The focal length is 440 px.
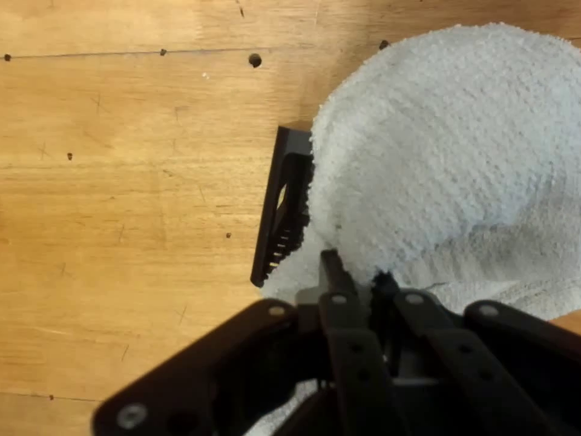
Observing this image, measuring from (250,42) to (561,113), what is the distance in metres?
0.23

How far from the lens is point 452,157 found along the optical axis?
0.14m

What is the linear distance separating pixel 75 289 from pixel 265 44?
0.26 metres

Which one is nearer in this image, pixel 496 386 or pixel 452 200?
pixel 496 386

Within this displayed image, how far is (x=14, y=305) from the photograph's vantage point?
15.45 inches

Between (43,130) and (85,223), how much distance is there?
8.1cm

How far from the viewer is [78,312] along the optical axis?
386mm

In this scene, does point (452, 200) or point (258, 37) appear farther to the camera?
point (258, 37)

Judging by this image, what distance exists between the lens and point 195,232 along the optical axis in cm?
35.6

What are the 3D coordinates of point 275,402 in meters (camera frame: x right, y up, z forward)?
(-0.004, -0.050, 0.120)

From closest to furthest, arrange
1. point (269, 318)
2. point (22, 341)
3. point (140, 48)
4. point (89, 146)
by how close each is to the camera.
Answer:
point (269, 318) < point (140, 48) < point (89, 146) < point (22, 341)

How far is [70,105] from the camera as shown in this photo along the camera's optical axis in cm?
34.2

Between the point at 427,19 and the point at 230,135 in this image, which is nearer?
the point at 427,19

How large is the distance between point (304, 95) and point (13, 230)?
0.898 feet

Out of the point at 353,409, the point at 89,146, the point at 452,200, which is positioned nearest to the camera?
the point at 353,409

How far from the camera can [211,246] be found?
0.36 metres

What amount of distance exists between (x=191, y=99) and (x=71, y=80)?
0.10m

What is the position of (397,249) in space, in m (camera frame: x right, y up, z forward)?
(0.034, -0.010, 0.142)

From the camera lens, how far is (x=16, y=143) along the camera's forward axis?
0.35 m

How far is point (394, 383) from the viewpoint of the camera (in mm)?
96

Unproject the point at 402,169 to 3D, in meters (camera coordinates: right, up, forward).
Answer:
(0.035, 0.015, 0.143)

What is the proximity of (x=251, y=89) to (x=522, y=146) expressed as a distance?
223 mm

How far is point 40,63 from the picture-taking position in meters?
0.34
